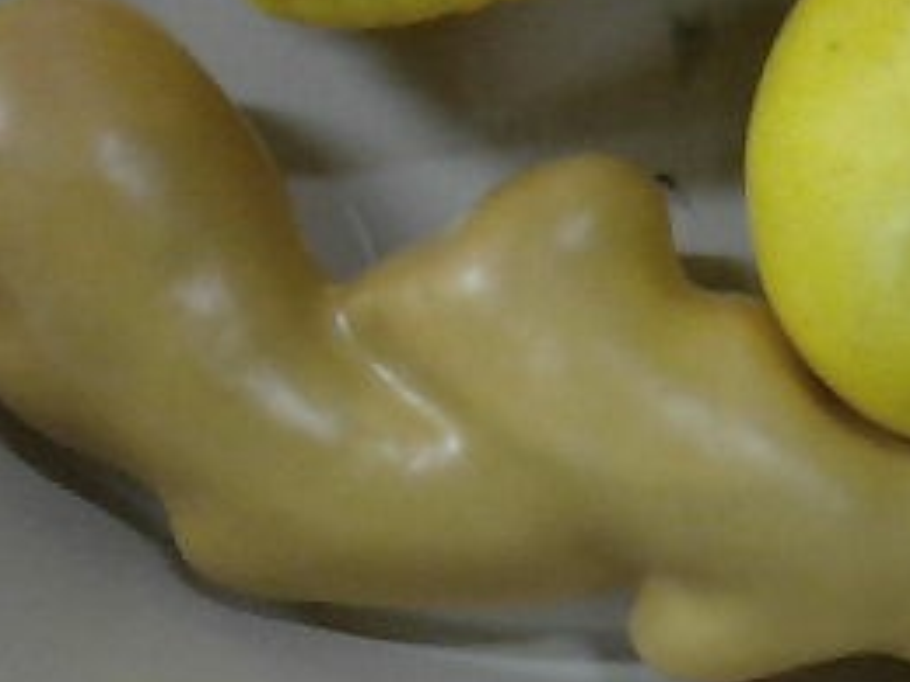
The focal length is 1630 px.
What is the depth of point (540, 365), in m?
0.155
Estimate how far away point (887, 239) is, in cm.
13.9
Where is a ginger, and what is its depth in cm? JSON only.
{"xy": [523, 410], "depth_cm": 15.6}
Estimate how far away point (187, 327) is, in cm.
16.1
